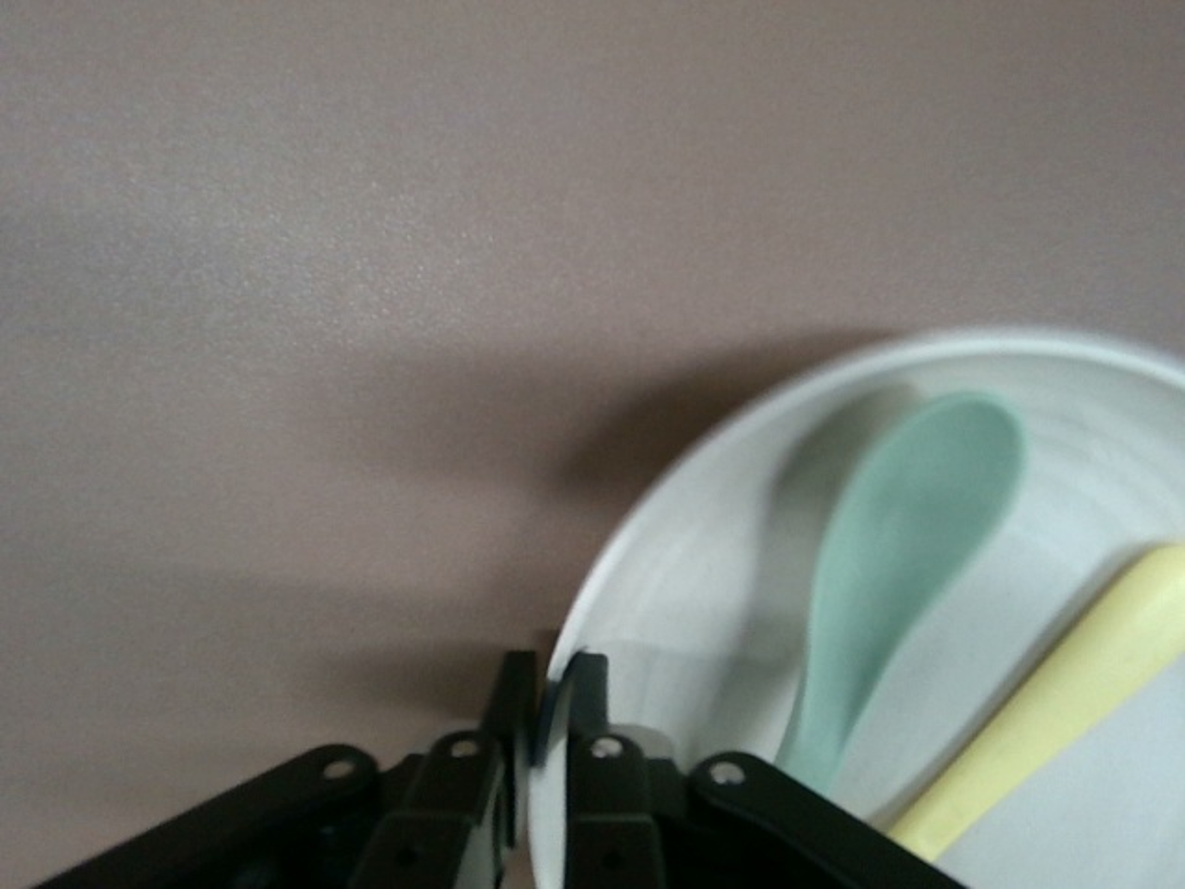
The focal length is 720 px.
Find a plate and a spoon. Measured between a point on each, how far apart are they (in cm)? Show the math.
Plate: at (704, 576), depth: about 16.8 cm
Spoon: at (906, 538), depth: about 16.5 cm
Difference in the image plane: about 4.7 cm
Depth difference = 16.8 - 16.5 = 0.3 cm
Total distance = sqrt(difference in the image plane^2 + depth difference^2) = sqrt(4.7^2 + 0.3^2) = 4.7 cm
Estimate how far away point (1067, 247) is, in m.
0.168
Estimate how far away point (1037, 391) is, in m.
0.163
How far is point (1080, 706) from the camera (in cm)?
17.4
